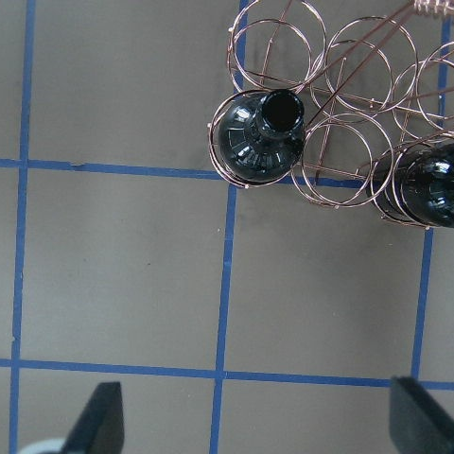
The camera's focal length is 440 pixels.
The approach depth from the fingertips to the bottle near (261, 128) is about 11.6 cm.
Along its own axes, the gripper should go toward the bottle near (261, 128) by 1.2 cm right and 10.9 cm up.
